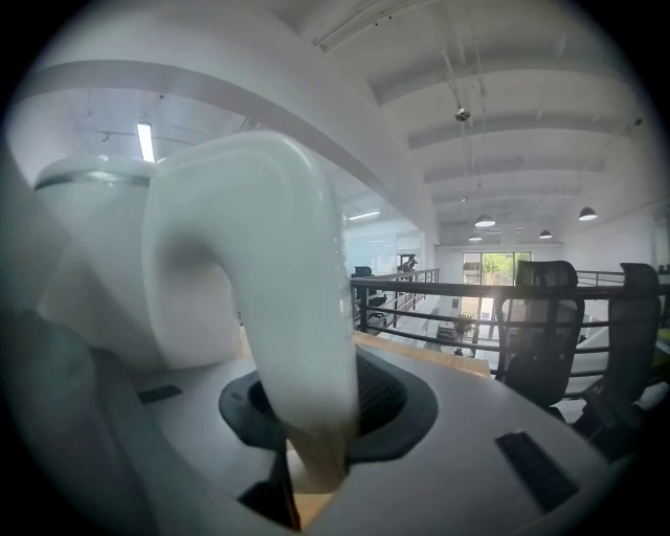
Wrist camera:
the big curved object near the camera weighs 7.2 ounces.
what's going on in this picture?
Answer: a fisheye view of a bright, open office space with a big smooth curved object close to the camera, and office chairs and railings behind it.
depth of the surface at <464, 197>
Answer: Looking through the camera, the surface at <464, 197> is about 4.34 m away.
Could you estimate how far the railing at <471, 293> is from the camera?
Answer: The z-distance from the camera to the railing at <471, 293> is 0.83 m.
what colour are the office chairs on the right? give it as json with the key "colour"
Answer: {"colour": "black"}
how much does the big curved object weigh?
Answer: it weighs 7.2 ounces.
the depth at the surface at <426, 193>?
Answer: The distance between the lens and the surface at <426, 193> is 4.30 m.
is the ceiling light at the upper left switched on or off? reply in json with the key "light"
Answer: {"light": "on"}
